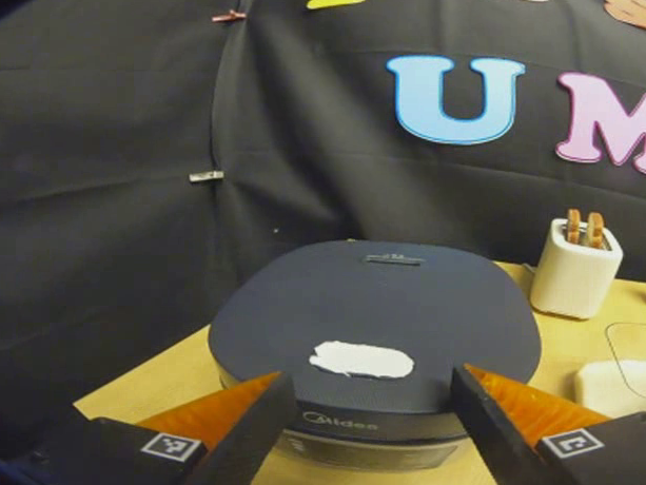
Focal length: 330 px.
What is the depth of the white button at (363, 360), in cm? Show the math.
Physical size ≈ 6.6 cm
Endpoints: (312, 354), (412, 366)
Apparent size = √((412 − 312)² + (366 − 354)²) = 101 px
Depth = focal length × physical size ÷ apparent size = 330 × 6.6 ÷ 101 = 21.6 cm
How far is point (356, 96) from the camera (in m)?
0.789
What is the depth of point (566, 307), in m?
0.538
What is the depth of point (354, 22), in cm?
68.4
